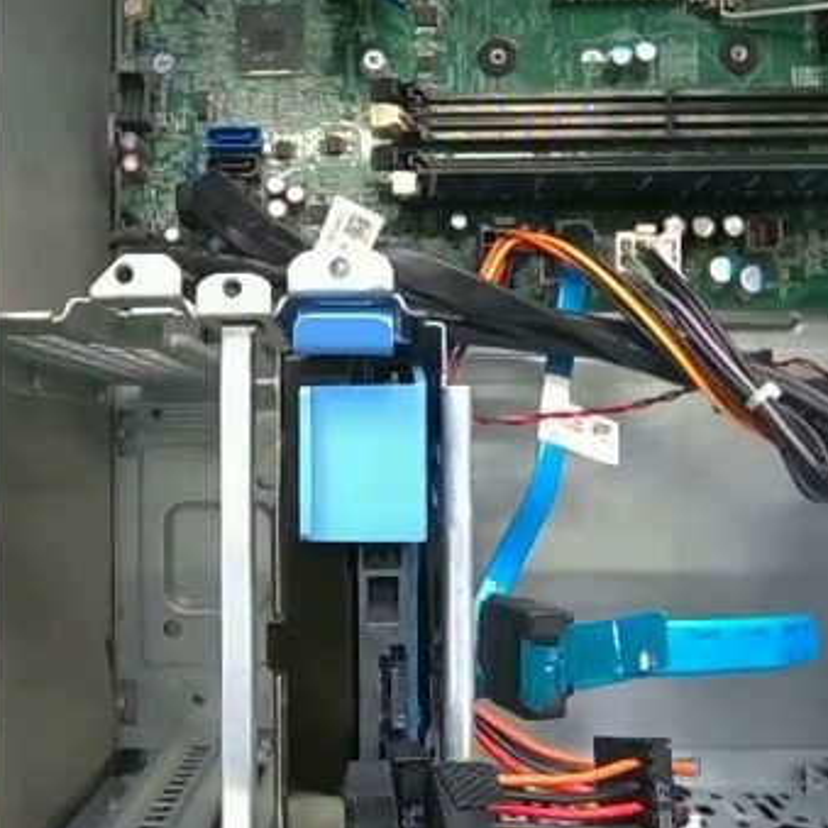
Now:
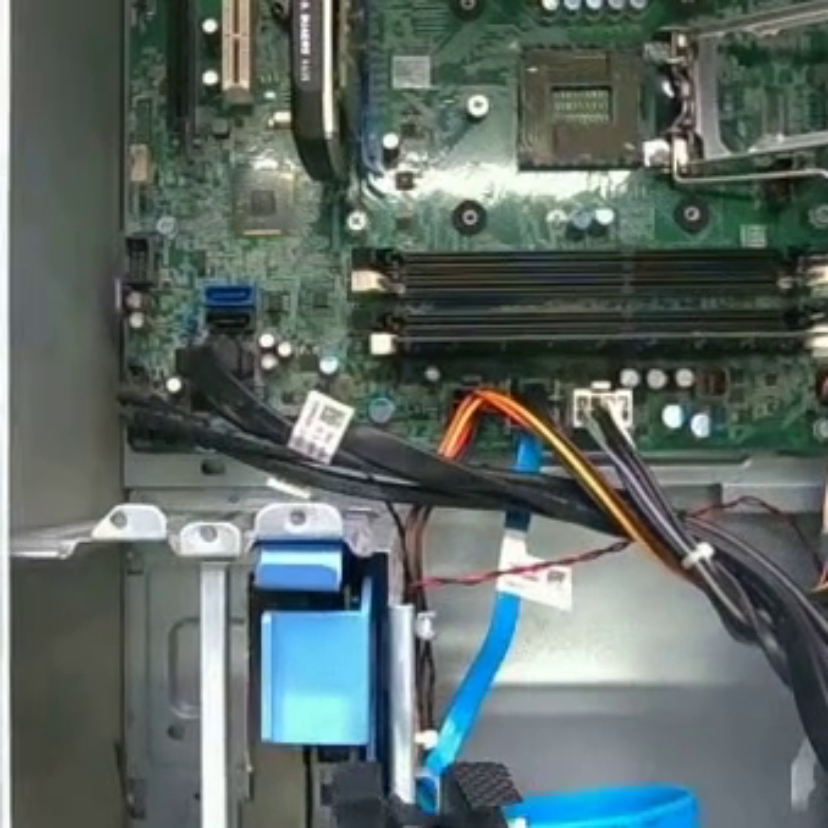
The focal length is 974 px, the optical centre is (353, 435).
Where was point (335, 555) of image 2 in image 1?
[386, 313]
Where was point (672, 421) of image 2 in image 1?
[721, 274]
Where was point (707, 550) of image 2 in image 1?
[774, 391]
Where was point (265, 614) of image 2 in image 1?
[302, 388]
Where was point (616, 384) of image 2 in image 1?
[661, 230]
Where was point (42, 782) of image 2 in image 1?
[26, 648]
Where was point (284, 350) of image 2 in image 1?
[294, 195]
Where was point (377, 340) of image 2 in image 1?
[399, 179]
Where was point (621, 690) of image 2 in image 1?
[661, 577]
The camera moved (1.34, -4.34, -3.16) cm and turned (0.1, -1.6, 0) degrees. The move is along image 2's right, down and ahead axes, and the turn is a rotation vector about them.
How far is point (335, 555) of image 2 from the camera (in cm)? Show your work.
In image 1: (386, 313)
Lens distortion: small
Without the rotation = (386, 313) rotated by (-0.1, 1.6, 0) degrees = (413, 315)
Shift in y = 315 − 555 = -240 px
Pixels from centre = 315 − 435 = -120 px
Depth = (focal length × move down − pixels from centre × move ahead) ÷ shift = (974 × (-4.34) − (-120) × (-3.16)) ÷ (-240) = (-4227.16 − 379.2) ÷ (-240) = -4606.36 ÷ (-240) = 19.2 cm
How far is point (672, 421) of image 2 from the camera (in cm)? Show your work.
In image 1: (721, 274)
Lens distortion: small
Without the rotation = (721, 274) rotated by (-0.1, 1.6, 0) degrees = (752, 274)
Shift in y = 274 − 421 = -147 px
Pixels from centre = 274 − 435 = -161 px
Depth = (focal length × move down − pixels from centre × move ahead) ÷ shift = (974 × (-4.34) − (-161) × (-3.16)) ÷ (-147) = (-4227.16 − 508.76) ÷ (-147) = -4735.92 ÷ (-147) = 32.2 cm
